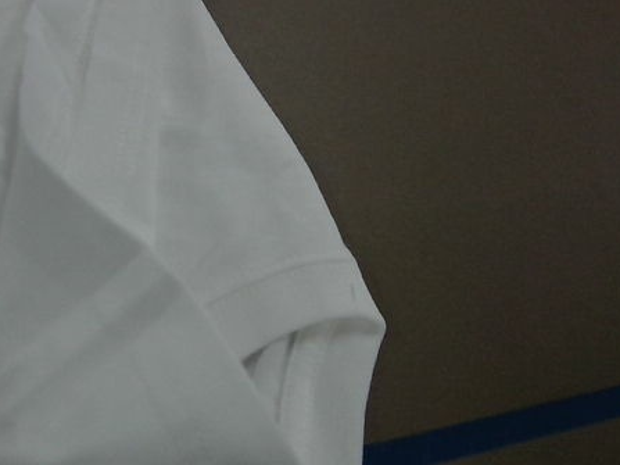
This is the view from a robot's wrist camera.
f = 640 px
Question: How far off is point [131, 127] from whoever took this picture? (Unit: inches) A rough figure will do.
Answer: 9 in

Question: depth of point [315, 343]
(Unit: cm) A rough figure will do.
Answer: 21 cm

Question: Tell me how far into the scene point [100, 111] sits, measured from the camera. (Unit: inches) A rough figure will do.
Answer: 9 in

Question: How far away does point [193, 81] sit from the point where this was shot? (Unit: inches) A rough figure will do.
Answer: 9 in

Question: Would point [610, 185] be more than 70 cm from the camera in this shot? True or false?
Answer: false

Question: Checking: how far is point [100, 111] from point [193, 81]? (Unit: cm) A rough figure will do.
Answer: 4 cm

